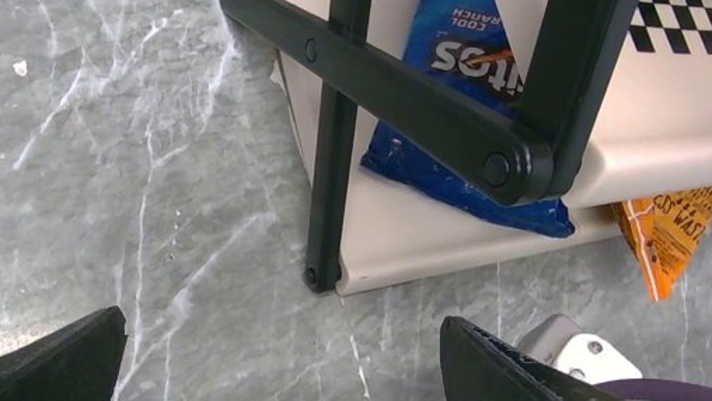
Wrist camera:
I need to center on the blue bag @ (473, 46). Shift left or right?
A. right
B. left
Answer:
A.
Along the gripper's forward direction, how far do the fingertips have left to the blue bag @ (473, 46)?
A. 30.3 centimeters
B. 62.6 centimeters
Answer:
A.
